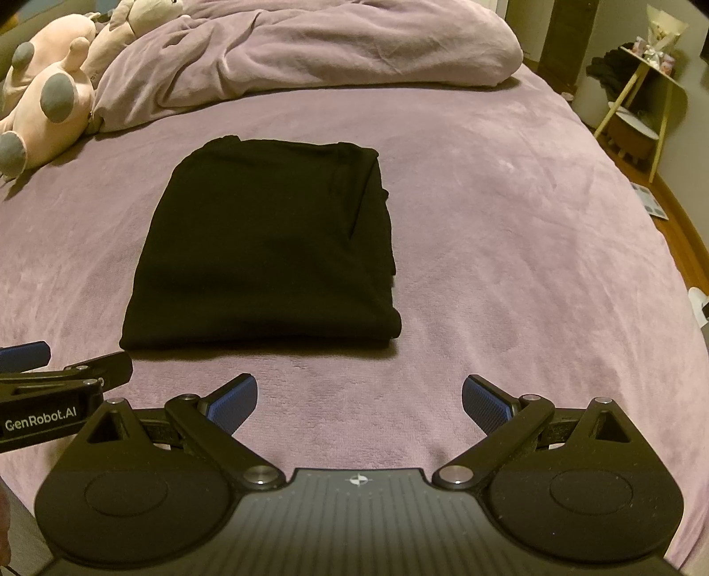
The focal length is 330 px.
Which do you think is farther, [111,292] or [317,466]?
[111,292]

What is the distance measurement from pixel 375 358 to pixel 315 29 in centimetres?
63.0

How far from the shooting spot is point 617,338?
22.6 cm

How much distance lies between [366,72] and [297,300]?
504 millimetres

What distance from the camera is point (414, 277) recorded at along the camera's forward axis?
10.77 inches

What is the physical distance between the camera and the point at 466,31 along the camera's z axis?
446 millimetres

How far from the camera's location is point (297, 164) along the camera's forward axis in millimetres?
319

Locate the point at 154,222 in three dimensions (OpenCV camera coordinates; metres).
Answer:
(-0.203, -0.077, 0.278)

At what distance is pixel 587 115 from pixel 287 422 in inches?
95.45

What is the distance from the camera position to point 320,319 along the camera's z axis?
223mm

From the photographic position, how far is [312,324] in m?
0.223

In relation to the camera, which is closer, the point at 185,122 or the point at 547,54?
the point at 185,122

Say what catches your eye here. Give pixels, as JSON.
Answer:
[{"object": "small side stand", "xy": [662, 118]}]

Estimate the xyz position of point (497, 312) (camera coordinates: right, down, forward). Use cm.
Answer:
(11.2, 1.1, 25.2)

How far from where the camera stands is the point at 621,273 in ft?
0.904

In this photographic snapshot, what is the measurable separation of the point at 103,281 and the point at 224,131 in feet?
0.989

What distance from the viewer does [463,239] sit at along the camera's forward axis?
30.1 cm

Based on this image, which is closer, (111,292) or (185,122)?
(111,292)
